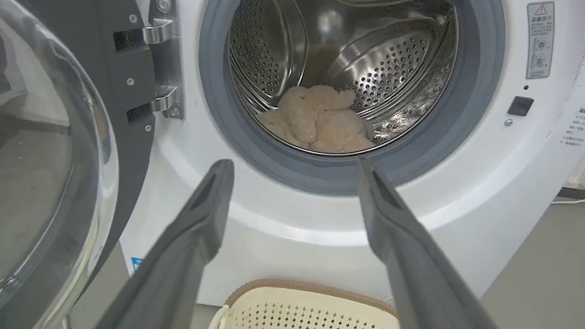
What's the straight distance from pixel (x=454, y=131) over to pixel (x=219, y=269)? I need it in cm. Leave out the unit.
40.9
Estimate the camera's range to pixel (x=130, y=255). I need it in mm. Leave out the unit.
510
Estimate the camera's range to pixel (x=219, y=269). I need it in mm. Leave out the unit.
511
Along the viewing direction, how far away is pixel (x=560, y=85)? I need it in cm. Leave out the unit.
32.1
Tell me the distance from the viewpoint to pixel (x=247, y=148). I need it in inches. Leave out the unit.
15.9
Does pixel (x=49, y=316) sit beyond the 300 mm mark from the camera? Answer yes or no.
No.
